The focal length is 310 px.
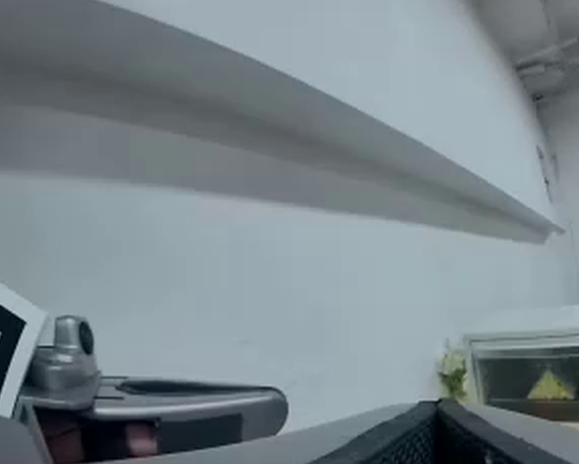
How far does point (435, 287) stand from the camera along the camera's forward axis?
876mm

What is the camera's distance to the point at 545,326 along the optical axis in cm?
44.9

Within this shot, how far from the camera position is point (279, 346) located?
552 mm

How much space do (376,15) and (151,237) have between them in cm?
72.8

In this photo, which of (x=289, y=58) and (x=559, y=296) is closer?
(x=289, y=58)

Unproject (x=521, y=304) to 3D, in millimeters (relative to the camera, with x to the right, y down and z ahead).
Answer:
(1242, 407, 1328)

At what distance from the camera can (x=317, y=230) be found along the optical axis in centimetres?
66.5

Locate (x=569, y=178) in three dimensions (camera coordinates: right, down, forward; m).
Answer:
(2.863, -0.664, 2.306)

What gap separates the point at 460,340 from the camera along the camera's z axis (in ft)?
2.94

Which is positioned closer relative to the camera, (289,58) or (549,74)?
(289,58)

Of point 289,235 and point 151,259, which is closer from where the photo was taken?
point 151,259

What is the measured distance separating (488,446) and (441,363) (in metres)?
0.88

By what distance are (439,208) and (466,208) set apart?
0.812 feet

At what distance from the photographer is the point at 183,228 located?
0.51 meters

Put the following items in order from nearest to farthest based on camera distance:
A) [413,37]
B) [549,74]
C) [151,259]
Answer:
[151,259] → [413,37] → [549,74]

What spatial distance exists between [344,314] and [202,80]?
508 millimetres

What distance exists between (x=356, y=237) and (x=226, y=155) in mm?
339

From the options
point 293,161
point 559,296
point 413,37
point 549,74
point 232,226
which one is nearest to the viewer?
point 232,226

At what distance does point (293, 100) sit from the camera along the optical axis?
552mm

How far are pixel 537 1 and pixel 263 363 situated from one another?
286.4 centimetres

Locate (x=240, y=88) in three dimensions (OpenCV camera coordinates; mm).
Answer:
(-90, -231, 518)

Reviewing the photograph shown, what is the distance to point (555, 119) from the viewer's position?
8.126 ft

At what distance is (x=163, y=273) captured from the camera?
48.2 centimetres
